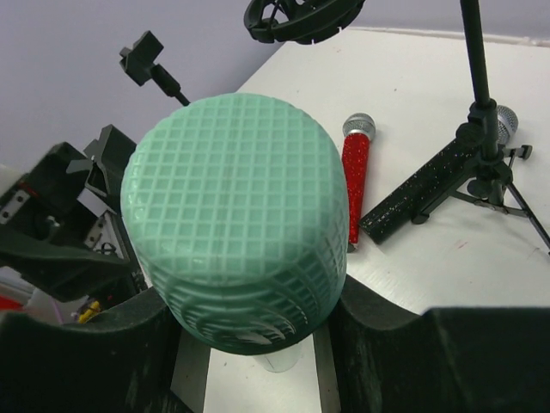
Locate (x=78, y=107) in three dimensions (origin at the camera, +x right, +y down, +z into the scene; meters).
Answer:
(-0.463, -0.234, 0.778)

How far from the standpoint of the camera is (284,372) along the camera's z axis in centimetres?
41.2

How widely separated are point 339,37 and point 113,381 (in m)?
0.86

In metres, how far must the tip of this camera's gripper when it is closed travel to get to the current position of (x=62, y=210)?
0.28

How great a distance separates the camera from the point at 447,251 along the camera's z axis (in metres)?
0.39

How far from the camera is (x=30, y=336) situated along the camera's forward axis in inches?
1.40

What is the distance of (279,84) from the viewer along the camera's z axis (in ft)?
2.64

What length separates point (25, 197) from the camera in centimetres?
31.3

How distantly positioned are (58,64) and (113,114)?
0.487 ft

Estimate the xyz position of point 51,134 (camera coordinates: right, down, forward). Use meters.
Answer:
(-0.523, -0.170, 0.772)

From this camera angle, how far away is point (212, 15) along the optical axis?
0.85 m

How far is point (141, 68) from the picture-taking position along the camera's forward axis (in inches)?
15.62

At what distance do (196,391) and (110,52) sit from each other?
34.10 inches

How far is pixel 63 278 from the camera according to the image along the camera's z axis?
0.988 ft

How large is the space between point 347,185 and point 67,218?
0.35 meters

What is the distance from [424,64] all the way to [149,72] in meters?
0.46

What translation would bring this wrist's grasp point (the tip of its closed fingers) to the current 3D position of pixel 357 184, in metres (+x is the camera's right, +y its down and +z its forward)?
(0.119, -0.053, 0.326)

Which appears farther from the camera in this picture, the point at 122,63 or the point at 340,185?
the point at 122,63

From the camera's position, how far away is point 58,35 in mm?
703

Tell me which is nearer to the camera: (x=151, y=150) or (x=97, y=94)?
(x=151, y=150)

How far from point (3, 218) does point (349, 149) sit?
0.42 meters

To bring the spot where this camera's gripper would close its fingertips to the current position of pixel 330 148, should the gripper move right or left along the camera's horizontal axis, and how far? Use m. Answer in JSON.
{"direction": "right", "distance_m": 0.017}

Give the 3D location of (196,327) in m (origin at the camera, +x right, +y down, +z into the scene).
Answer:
(-0.018, 0.026, 0.074)

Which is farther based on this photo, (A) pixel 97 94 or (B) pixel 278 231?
(A) pixel 97 94

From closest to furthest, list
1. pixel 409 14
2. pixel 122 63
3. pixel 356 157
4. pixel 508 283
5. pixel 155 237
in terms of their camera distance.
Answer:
pixel 155 237
pixel 508 283
pixel 122 63
pixel 356 157
pixel 409 14

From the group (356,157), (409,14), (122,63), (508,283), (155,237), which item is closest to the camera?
(155,237)

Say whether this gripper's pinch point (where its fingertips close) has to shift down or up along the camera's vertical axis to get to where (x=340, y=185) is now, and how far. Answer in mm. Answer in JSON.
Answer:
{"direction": "up", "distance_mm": 24}
